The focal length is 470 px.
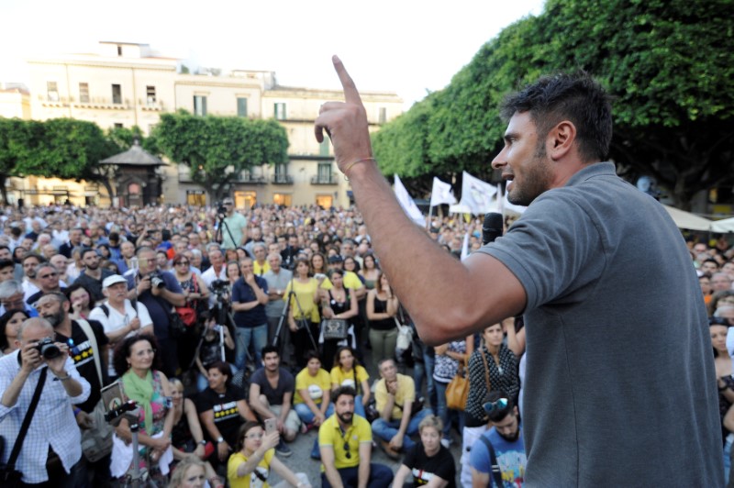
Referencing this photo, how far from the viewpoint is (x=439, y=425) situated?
4.54m

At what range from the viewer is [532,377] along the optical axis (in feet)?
3.69

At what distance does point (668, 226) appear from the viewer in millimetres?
1113

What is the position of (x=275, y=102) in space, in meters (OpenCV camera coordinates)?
(-9.90, -15.37, 50.56)

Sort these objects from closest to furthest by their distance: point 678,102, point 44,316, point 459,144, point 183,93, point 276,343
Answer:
point 44,316, point 276,343, point 678,102, point 459,144, point 183,93

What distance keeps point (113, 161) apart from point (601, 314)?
3714cm

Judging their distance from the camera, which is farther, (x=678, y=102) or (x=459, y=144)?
(x=459, y=144)

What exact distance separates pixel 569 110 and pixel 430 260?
0.62 m

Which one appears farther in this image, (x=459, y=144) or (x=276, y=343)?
(x=459, y=144)

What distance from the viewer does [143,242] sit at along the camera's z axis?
28.6 ft

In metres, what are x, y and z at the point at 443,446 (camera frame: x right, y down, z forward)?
(0.75, 1.97, 4.55)

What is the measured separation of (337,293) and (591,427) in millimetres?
6461

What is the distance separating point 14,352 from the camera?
3291 millimetres

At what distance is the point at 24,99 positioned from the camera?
49.9 meters

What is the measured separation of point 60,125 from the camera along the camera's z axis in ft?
126

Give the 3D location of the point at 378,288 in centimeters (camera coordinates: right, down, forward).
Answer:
(17, 67, 707)

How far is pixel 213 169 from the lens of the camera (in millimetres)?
41438

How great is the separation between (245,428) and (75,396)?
5.00 feet

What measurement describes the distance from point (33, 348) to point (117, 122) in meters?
51.1

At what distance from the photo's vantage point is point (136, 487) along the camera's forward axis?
371 cm

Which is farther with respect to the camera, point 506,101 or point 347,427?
point 347,427

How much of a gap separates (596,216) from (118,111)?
53763 millimetres

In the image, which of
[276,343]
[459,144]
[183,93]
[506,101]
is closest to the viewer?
[506,101]
